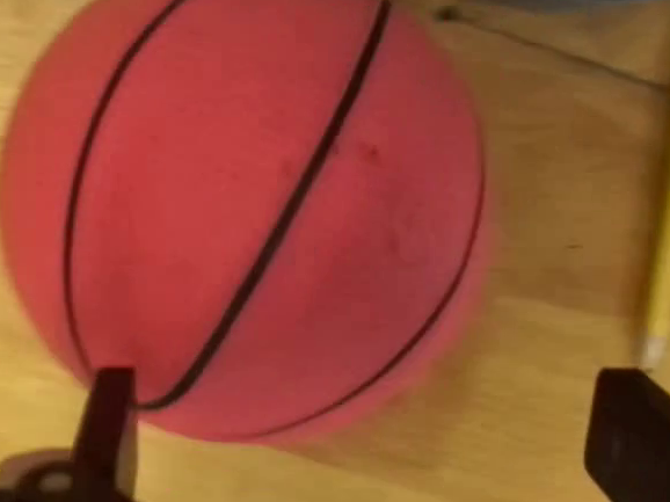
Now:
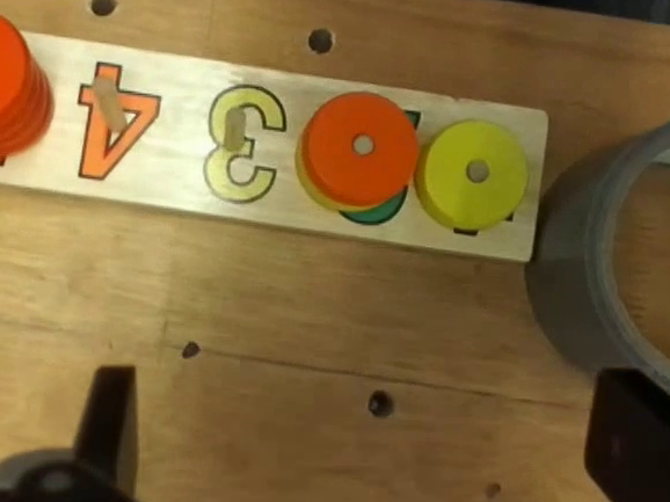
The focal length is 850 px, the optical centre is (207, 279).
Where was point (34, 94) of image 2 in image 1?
out of view
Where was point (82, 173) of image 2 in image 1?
out of view
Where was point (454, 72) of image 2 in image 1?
out of view
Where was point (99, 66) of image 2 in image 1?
out of view
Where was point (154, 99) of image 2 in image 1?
out of view
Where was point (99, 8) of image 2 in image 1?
out of view
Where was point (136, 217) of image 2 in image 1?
out of view
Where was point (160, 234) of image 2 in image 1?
out of view
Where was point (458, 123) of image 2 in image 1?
out of view
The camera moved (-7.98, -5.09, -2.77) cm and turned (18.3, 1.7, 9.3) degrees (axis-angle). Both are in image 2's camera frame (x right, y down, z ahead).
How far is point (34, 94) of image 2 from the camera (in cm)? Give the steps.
In image 1: out of view, so can't triangulate
Estimated depth ≈ 26.7 cm
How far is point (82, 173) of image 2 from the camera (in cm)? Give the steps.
In image 1: out of view, so can't triangulate
Estimated depth ≈ 29.4 cm
